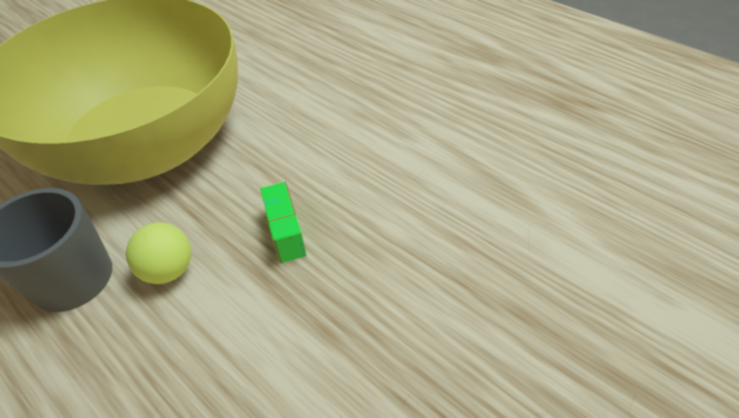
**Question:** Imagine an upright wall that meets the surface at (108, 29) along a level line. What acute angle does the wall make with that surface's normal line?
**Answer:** ~79°

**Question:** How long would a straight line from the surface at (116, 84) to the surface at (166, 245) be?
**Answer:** ~25.0 cm

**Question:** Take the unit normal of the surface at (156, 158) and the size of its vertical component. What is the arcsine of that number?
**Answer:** ~18°

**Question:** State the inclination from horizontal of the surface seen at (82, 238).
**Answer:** ~88°

